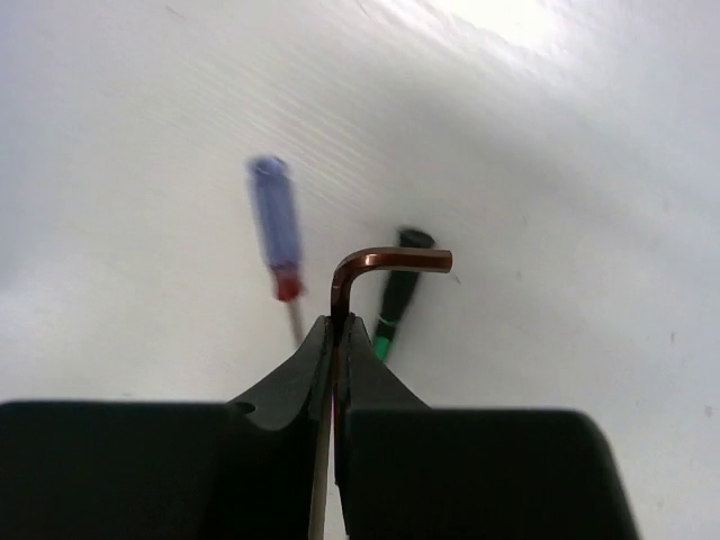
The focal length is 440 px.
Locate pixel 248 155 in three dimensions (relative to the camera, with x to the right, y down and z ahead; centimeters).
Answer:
(-5.3, -5.7, 20.8)

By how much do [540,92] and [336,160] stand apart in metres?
0.090

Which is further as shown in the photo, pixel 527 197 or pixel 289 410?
pixel 527 197

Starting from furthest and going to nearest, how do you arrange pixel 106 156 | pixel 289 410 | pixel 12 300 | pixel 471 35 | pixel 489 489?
1. pixel 12 300
2. pixel 106 156
3. pixel 471 35
4. pixel 289 410
5. pixel 489 489

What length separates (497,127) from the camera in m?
0.184

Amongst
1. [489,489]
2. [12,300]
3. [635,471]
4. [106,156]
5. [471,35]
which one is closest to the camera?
[489,489]

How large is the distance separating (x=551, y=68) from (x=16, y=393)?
0.397 metres

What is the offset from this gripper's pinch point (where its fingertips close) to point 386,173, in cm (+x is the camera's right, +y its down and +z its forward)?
(1.8, -6.3, 5.1)

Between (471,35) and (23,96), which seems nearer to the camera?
(471,35)

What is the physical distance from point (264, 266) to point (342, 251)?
0.144 feet

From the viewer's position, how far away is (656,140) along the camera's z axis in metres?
0.176

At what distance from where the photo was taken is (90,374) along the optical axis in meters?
0.296

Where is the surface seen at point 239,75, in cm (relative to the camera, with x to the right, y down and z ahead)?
(-5.3, -8.8, 19.2)

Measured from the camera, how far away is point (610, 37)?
163mm

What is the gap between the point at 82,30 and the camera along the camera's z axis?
0.640 ft

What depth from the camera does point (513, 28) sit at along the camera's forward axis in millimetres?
167

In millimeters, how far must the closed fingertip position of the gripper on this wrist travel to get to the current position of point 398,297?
73

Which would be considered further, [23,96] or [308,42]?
[23,96]

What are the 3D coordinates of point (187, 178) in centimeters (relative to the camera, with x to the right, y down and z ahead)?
(-8.6, -4.9, 21.9)

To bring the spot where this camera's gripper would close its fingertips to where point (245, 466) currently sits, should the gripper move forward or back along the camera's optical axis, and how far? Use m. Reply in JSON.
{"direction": "back", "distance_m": 0.109}

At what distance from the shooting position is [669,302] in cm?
20.5

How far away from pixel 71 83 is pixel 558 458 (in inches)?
10.01

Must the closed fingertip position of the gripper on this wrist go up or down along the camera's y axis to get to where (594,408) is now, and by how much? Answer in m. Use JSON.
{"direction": "down", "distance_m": 0.056}

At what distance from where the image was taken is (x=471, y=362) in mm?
240

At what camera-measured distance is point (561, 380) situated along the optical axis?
235 millimetres

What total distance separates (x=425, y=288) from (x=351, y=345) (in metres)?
0.118

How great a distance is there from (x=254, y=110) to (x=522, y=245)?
5.42 inches
